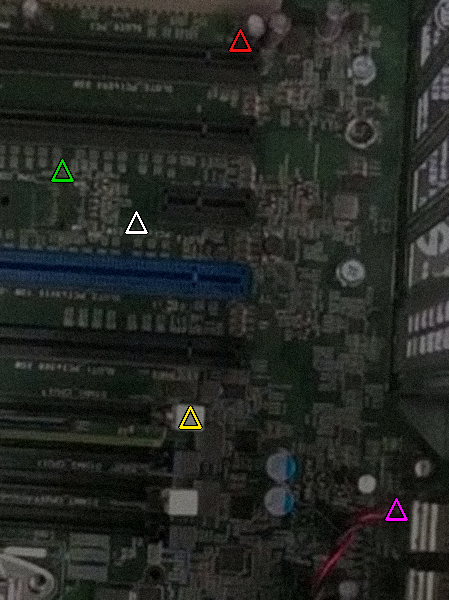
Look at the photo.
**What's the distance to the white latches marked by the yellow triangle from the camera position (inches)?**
The z-distance from the camera to the white latches marked by the yellow triangle is 8.0 in.

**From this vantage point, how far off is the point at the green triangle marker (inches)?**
Looking through the camera, the point at the green triangle marker is about 8.9 in away.

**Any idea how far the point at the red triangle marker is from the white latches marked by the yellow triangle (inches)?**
The white latches marked by the yellow triangle lies at a distance from the point at the red triangle marker of about 4.3 in.

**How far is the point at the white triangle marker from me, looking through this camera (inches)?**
The distance between the lens and the point at the white triangle marker is 8.9 in.

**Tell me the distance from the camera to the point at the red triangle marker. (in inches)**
Seen from the camera, the point at the red triangle marker lies at a depth of 9.1 in.

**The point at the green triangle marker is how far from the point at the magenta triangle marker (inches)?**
The distance of the point at the magenta triangle marker from the point at the green triangle marker is about 5.2 in.

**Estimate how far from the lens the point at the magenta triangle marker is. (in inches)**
The distance from the camera to the point at the magenta triangle marker is 8.4 in.

